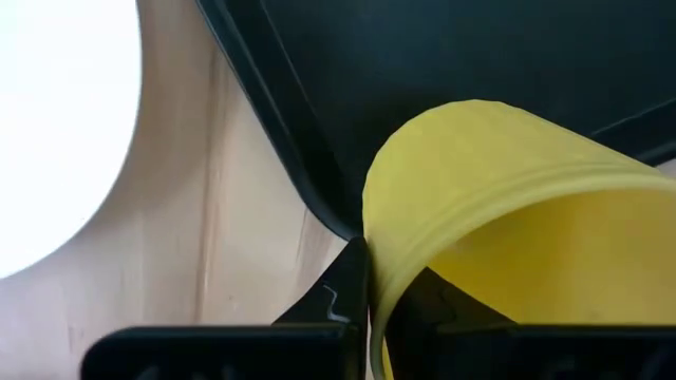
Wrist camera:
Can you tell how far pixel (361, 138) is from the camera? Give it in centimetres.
18.3 centimetres.
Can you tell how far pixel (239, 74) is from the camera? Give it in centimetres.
14.7 centimetres.
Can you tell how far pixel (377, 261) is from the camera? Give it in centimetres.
8.8 centimetres.
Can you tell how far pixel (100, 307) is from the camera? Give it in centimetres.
19.9 centimetres.
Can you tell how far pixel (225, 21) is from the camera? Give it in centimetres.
14.1 centimetres.
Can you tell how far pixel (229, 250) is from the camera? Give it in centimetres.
19.5 centimetres.
